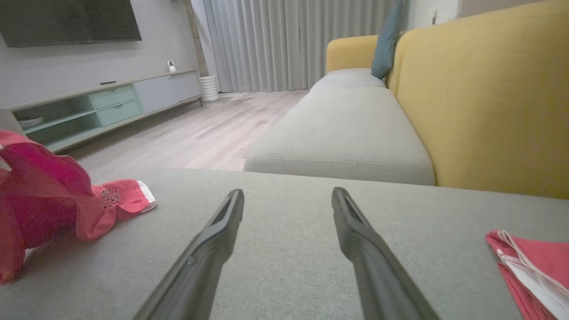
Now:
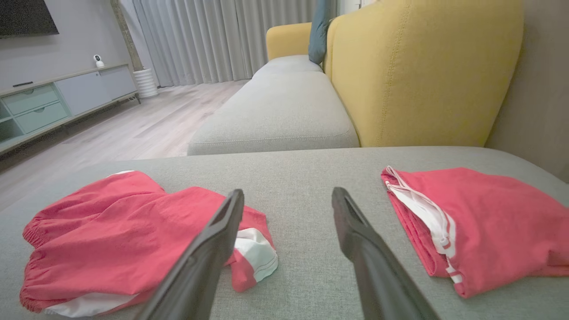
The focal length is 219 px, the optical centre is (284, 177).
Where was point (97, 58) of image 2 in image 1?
[170, 64]
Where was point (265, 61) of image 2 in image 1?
[322, 73]
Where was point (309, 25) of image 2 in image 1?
[375, 38]
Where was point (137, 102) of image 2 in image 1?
[199, 105]
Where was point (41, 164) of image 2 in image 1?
[113, 154]
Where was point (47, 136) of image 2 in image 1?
[122, 129]
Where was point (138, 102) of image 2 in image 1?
[201, 105]
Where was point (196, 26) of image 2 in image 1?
[260, 37]
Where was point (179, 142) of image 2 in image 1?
[233, 147]
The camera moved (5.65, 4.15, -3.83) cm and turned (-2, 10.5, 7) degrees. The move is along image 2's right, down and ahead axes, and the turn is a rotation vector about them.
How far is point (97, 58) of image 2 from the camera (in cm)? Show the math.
Same point in image 1: (170, 64)
Lens distortion: too large to triangulate
Estimated depth ≈ 254.4 cm
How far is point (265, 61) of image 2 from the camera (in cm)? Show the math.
Same point in image 1: (322, 73)
Lens distortion: small
With the camera's turn undone = (322, 73) rotated by (2, -10.5, -7) degrees = (268, 63)
Disparity in x = 268 - 265 = 3 px, too small to triangulate
Estimated depth ≈ 351.2 cm
